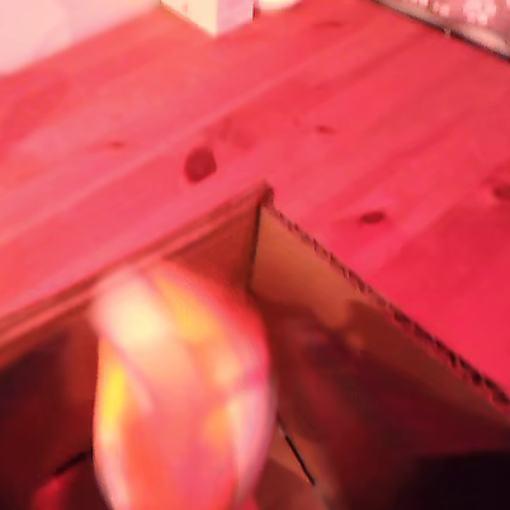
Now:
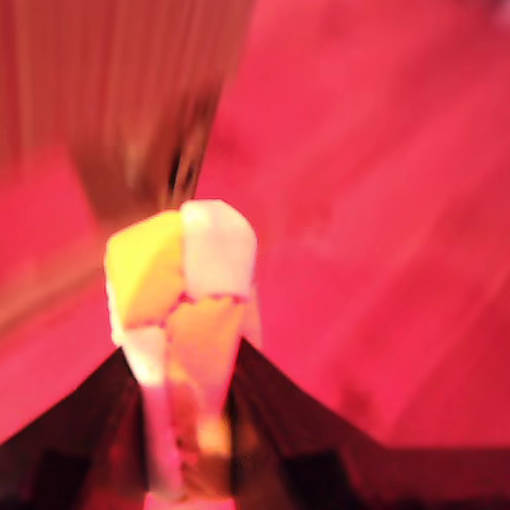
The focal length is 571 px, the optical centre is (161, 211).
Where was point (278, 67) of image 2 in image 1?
[455, 270]
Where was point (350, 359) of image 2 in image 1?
out of view
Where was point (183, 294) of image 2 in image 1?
moved
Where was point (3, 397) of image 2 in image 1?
out of view
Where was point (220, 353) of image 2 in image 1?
moved
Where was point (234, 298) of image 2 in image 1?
moved
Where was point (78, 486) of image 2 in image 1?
on the gripper
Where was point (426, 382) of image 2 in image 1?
out of view
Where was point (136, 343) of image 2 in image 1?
moved
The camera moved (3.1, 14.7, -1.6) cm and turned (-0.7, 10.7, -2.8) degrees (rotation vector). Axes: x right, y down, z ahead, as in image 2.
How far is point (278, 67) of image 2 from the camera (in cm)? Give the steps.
Same point in image 1: (455, 270)
Lens distortion: small
Corrected for the turn = (455, 270) rotated by (0.7, -10.7, 2.8) degrees = (328, 270)
Shift in y = 270 - 67 = 203 px
Pixels from centre = 270 - 211 = 59 px
Depth = (focal length × move down - pixels from centre × move ahead) / shift = (571 × 14.7 - 59 × (-1.6)) / 203 = (8393.7 - (-94.4)) / 203 = 8488.1 / 203 = 41.8 cm
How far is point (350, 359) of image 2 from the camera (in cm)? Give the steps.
Same point in image 1: out of view, so can't triangulate
Depth by eye ≈ 27.7 cm
